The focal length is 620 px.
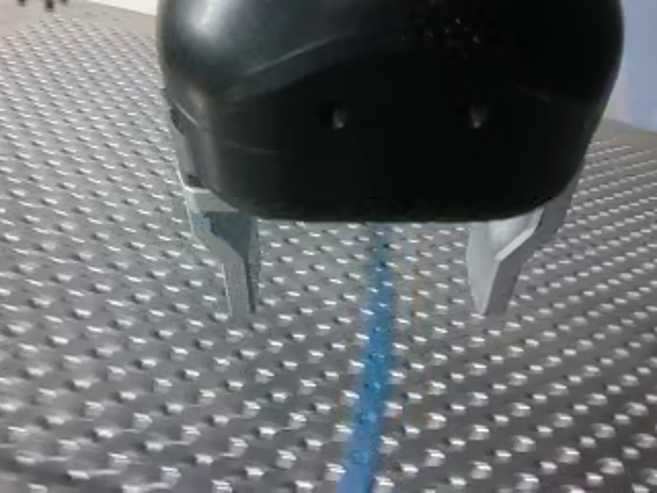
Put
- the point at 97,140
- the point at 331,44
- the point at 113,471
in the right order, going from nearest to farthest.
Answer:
the point at 331,44, the point at 113,471, the point at 97,140

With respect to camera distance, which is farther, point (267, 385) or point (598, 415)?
point (598, 415)

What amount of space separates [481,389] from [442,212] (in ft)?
0.740

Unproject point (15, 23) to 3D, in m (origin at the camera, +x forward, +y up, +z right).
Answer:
(0.584, 0.208, -0.292)

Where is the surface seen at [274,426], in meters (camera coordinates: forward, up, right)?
(0.259, -0.075, -0.023)

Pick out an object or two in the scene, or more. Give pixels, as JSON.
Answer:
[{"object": "blue cable", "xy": [374, 391]}]

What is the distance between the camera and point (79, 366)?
0.266 metres

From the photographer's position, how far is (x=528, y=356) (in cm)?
32.5

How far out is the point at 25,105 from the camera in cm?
45.4

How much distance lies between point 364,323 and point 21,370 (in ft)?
0.527

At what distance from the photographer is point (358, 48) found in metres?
0.073

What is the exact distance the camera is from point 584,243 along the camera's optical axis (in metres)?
0.435

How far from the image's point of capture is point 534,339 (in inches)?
13.31

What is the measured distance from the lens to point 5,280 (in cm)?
30.0

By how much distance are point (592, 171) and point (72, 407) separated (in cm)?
45.8

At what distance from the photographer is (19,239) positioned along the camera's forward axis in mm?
328

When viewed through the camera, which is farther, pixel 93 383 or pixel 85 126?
pixel 85 126

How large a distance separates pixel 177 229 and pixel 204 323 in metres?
0.083
